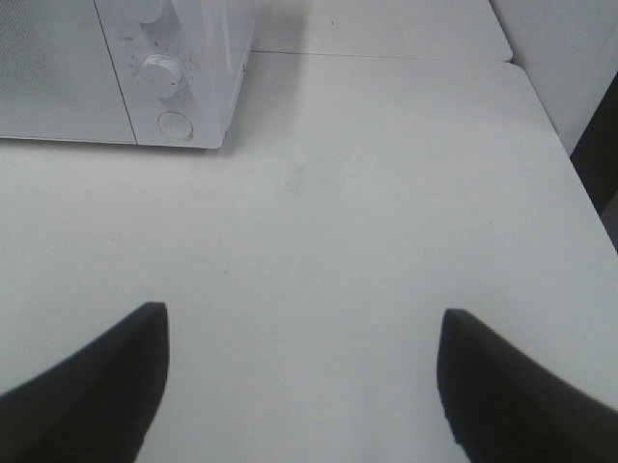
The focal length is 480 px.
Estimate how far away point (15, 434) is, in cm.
6.3
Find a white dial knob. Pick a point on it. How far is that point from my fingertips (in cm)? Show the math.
Where the fingertips would meet: at (310, 338), depth ≈ 12.0 cm
White dial knob: at (161, 71), depth ≈ 44.4 cm
Ahead = object depth − fingertip depth = 44.4 − 12.0 = 32.4 cm
Right of the fingertips ≈ -13.6 cm
Down from the fingertips ≈ -16.1 cm
Total distance = √(ahead² + right² + down²) = √(32.4² + (-13.6)² + (-16.1)²) = 38.7 cm
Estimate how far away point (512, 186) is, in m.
0.51
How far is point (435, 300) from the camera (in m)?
0.42
